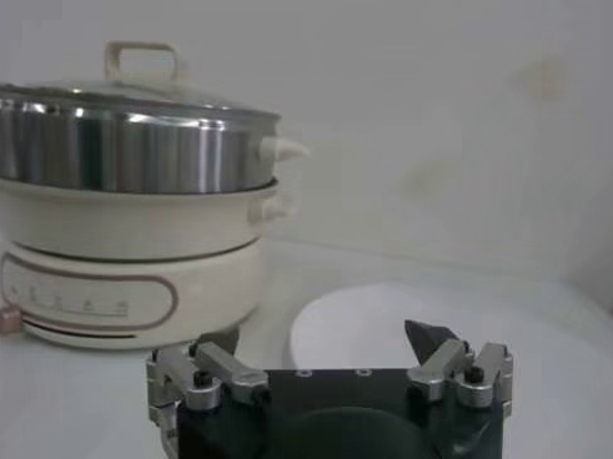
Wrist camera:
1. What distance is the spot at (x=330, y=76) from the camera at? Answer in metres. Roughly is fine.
0.70 m
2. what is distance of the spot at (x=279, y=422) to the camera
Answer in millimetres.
134 mm
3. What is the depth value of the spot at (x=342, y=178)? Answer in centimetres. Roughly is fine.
73 cm
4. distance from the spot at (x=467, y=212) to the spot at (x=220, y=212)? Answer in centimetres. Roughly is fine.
48 cm
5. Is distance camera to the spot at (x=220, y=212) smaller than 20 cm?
no
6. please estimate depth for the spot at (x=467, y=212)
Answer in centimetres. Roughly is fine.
71 cm
